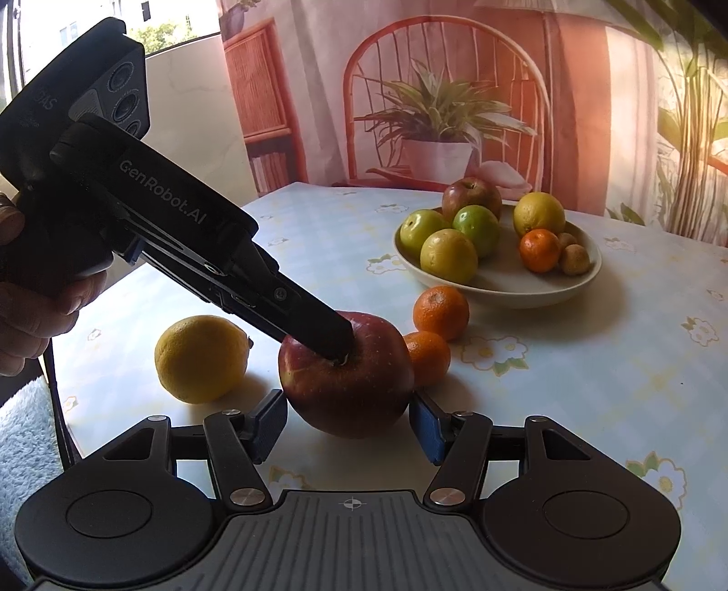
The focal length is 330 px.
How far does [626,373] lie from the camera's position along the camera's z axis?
16.3 centimetres

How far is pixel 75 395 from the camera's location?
227mm

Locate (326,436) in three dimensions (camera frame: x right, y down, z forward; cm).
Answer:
(-1.2, 6.4, 17.5)

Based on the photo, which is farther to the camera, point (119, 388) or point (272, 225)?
point (272, 225)

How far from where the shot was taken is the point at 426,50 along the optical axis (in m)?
0.447

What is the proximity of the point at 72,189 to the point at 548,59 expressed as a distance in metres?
0.615

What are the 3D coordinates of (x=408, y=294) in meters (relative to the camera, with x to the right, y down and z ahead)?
(0.048, -0.018, 0.273)

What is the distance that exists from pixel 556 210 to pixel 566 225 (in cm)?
3.2

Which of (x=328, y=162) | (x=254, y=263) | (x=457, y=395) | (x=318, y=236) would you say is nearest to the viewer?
(x=254, y=263)

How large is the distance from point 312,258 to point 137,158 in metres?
0.278

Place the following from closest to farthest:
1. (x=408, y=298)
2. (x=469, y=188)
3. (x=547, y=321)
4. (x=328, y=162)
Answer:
(x=547, y=321) < (x=408, y=298) < (x=469, y=188) < (x=328, y=162)

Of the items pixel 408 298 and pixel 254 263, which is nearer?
pixel 254 263

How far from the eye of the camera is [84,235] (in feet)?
0.341

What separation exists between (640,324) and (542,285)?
0.307ft

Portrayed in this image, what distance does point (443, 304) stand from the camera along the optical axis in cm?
20.6

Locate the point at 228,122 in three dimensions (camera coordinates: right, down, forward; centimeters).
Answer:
(-37.5, -60.6, 88.4)

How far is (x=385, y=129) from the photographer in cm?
59.3

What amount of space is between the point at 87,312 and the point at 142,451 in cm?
41.7

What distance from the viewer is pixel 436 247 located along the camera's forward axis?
0.804 ft

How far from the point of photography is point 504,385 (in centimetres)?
18.2

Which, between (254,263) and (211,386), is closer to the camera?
(254,263)

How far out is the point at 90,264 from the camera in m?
0.111

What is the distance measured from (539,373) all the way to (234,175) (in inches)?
41.23
